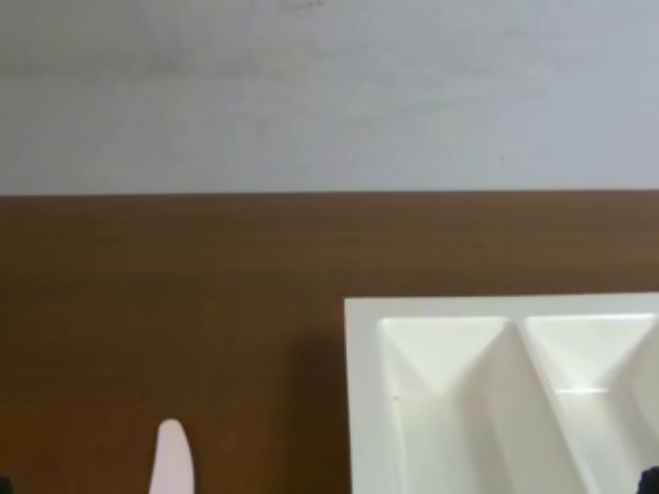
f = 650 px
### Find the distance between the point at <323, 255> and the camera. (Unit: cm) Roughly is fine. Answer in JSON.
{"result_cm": 51}

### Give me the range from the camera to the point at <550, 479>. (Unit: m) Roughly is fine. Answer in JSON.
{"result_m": 0.27}

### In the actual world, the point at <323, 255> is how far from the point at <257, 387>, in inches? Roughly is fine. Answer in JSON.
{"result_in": 6}

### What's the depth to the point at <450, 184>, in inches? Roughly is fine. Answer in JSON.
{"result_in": 24}

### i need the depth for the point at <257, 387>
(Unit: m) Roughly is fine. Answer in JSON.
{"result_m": 0.37}

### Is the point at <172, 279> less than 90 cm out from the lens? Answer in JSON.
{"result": true}

